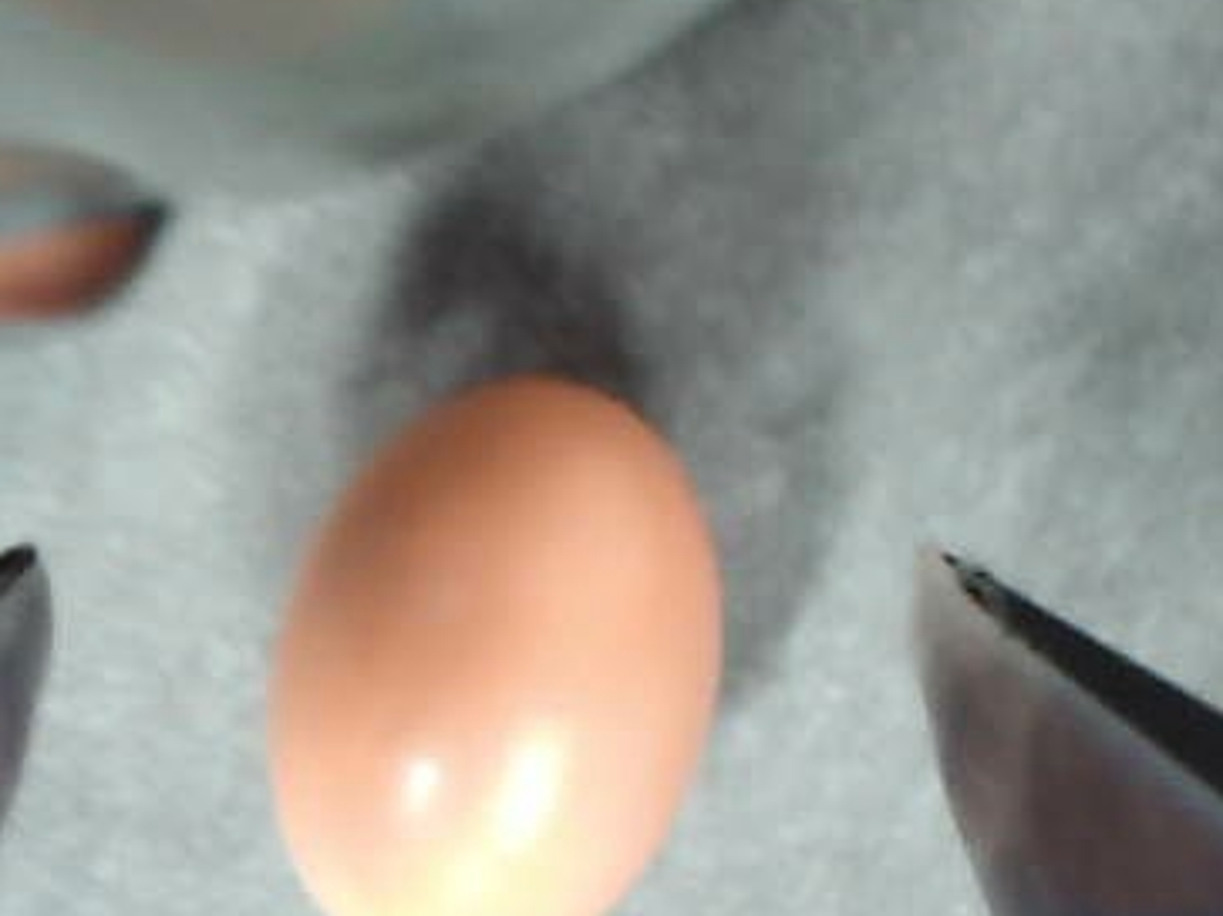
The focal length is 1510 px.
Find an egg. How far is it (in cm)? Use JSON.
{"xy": [500, 671], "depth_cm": 13.5}
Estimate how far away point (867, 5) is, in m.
0.159
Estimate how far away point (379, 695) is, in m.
0.137
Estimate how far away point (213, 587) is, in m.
0.175
